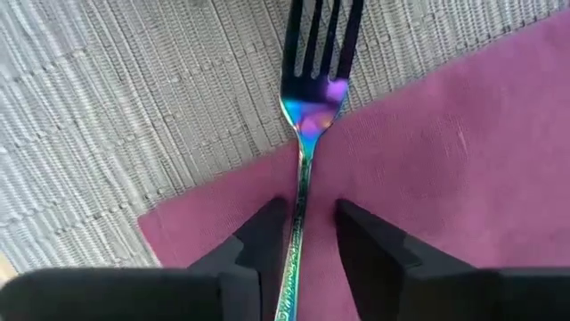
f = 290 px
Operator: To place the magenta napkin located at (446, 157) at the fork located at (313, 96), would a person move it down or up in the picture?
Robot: up
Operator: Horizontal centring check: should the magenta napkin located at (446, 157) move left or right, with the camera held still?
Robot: left
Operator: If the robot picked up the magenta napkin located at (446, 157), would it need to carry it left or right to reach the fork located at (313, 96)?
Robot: left
